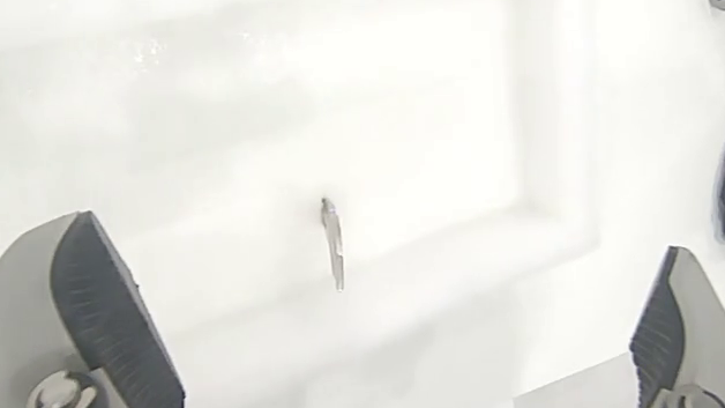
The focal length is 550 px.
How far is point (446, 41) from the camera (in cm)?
23.5
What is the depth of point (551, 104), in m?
0.238
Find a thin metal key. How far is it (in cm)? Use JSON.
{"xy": [328, 208], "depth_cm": 23.4}
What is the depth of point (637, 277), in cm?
37.8
